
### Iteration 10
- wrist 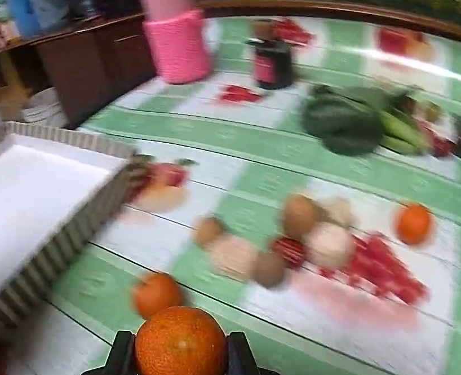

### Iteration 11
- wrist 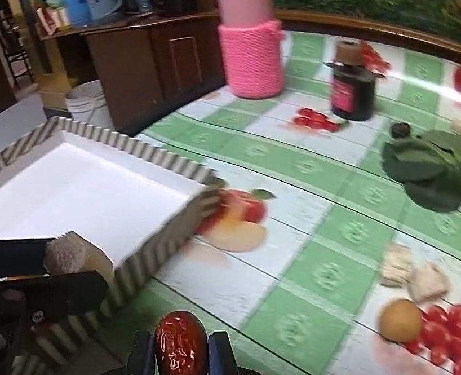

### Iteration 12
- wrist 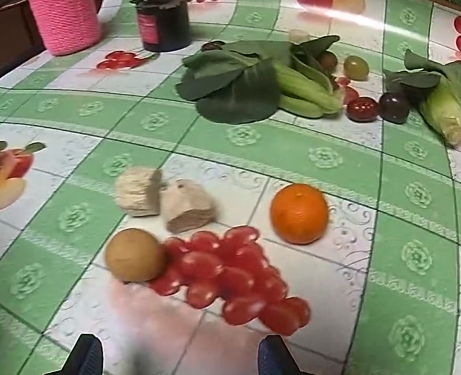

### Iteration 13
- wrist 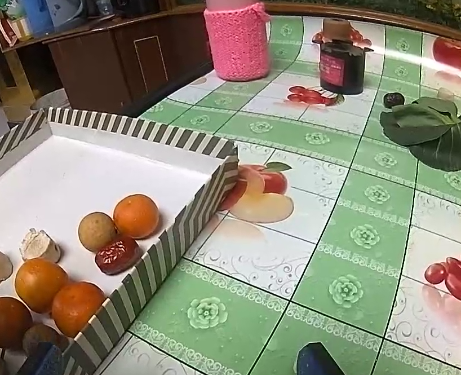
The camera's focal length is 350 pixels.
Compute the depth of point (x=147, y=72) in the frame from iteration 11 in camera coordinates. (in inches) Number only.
57.4
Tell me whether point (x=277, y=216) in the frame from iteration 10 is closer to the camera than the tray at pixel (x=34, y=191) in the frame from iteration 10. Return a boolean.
true
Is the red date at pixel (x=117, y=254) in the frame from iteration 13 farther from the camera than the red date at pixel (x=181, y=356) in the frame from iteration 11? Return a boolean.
true
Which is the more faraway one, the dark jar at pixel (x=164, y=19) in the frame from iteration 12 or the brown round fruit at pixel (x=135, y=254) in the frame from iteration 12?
dark jar
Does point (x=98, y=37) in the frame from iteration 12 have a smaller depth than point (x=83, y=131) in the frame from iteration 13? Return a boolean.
false
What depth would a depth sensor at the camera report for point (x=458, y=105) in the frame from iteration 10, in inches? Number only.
15.9
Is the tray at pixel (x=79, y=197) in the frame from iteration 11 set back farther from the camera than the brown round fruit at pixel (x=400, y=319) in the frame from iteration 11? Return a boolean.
true
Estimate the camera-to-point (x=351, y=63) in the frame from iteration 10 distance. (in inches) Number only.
19.2
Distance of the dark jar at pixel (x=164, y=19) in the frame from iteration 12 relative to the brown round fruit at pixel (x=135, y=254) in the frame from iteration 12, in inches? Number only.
11.3
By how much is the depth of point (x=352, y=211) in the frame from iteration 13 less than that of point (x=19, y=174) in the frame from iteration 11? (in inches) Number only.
3.6
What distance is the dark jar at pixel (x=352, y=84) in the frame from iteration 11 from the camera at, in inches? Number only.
15.0
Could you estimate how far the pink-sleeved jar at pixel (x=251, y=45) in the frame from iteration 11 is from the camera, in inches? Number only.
16.3
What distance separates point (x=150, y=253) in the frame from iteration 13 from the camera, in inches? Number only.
7.0
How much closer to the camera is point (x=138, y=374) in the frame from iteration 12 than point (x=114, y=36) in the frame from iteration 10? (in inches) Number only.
47.5
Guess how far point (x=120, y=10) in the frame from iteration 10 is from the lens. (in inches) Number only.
50.9
